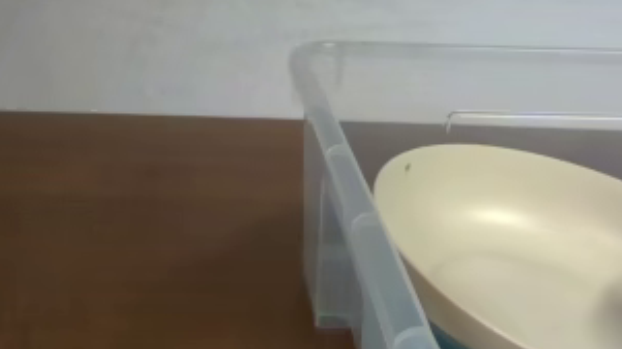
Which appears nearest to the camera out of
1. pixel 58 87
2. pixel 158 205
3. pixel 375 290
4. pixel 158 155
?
pixel 375 290

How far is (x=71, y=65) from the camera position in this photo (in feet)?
1.933

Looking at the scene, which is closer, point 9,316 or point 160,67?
point 9,316

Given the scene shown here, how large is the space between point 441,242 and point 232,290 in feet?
0.405

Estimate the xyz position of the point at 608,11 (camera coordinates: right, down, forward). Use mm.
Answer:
(256, -141, 622)

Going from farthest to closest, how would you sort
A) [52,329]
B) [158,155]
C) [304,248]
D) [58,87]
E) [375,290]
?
[58,87], [158,155], [304,248], [52,329], [375,290]

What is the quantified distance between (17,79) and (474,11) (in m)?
0.411

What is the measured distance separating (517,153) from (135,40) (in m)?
0.344

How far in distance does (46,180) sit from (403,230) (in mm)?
281

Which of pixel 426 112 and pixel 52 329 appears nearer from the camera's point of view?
pixel 52 329

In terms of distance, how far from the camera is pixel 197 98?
2.023ft

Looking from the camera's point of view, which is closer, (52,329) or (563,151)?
(52,329)

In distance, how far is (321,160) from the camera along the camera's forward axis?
0.962ft

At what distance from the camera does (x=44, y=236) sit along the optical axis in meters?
0.426

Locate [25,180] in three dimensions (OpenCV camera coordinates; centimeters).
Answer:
(-21.6, 0.4, 48.7)

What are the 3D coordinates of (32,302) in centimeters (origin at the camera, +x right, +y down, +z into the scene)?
(-16.0, 7.3, 36.6)

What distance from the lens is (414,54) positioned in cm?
39.2

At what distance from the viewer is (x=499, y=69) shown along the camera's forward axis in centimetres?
40.2

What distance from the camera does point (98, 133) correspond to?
573 mm

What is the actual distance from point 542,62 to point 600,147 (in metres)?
0.072

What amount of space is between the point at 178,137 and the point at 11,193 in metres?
0.156

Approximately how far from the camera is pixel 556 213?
0.411m

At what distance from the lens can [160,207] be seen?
1.547 ft
